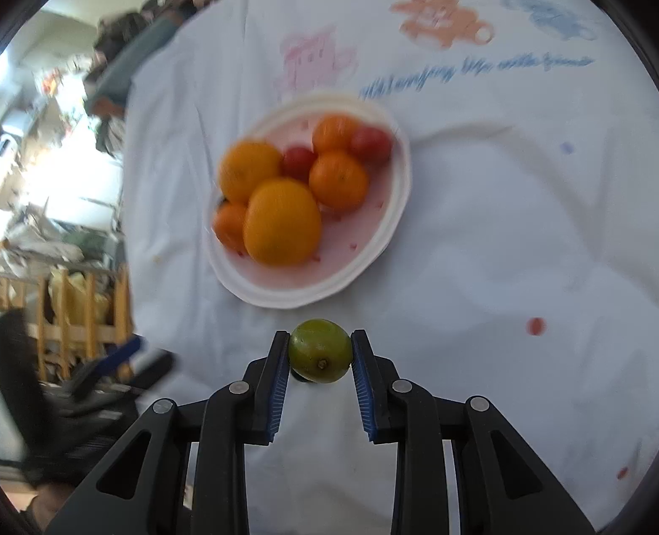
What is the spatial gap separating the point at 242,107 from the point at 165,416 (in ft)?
1.110

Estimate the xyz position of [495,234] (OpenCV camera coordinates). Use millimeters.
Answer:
(105, -21, 139)

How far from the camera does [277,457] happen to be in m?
0.169

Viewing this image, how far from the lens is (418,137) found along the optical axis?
17.3 cm

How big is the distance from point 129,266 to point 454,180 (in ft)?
1.553

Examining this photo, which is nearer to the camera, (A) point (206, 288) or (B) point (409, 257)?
(B) point (409, 257)

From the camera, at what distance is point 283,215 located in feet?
0.541

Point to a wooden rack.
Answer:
(90, 306)

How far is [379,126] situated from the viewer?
0.582 ft

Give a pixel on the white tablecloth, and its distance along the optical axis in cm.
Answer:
[500, 229], 13.8 cm

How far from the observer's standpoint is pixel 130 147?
337mm

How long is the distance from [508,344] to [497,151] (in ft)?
0.423

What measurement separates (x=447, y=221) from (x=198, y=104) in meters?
0.407

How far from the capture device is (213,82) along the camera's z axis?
1.033 feet

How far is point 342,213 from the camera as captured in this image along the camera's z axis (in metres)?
0.202

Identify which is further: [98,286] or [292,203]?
[98,286]

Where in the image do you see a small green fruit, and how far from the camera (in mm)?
[321, 357], 105 mm

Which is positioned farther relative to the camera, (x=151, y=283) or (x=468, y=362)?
(x=151, y=283)

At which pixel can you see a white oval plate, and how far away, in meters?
(373, 254), 0.159 meters

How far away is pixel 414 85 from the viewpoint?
0.588 ft

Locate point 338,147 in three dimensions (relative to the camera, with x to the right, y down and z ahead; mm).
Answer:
(7, -92, 184)
